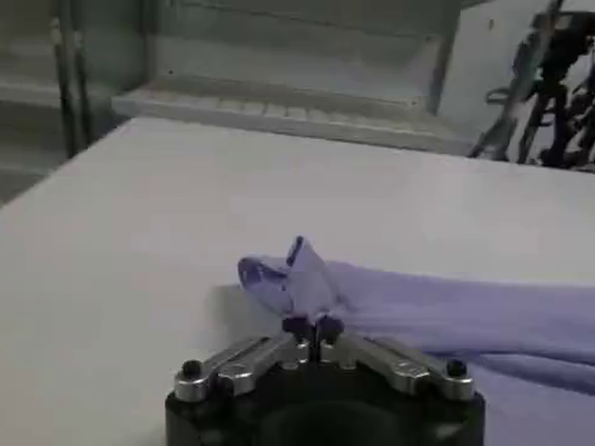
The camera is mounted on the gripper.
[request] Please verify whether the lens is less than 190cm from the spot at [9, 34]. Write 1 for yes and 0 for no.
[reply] 1
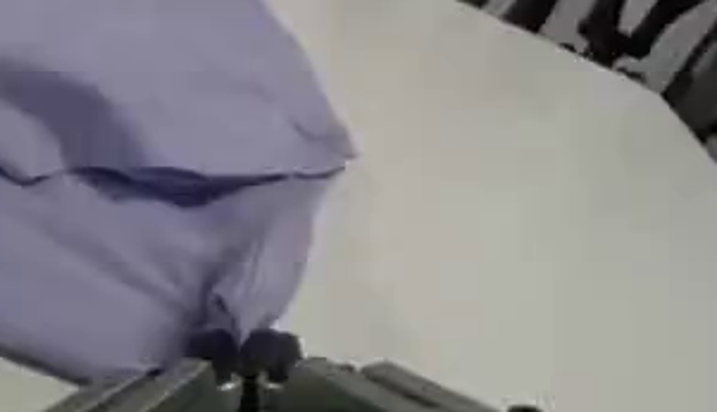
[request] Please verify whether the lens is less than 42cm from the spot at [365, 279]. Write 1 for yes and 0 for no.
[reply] 1
